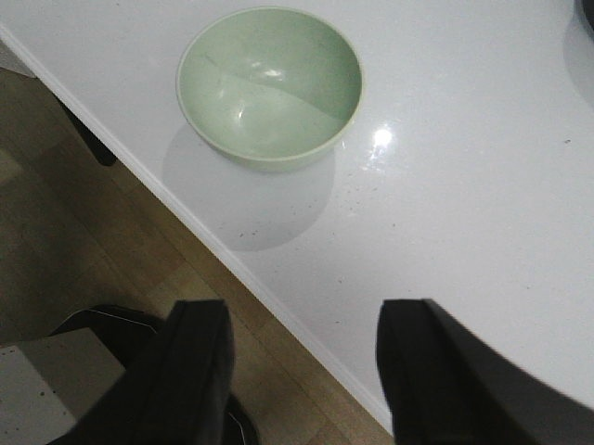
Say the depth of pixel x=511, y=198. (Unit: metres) About 0.363 m
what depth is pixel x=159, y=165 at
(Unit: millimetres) About 366 mm
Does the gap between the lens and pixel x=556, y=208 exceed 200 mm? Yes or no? Yes
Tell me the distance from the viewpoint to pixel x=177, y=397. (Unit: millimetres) About 78 mm
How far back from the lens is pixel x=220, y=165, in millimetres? About 366 mm
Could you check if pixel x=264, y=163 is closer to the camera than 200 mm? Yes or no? No
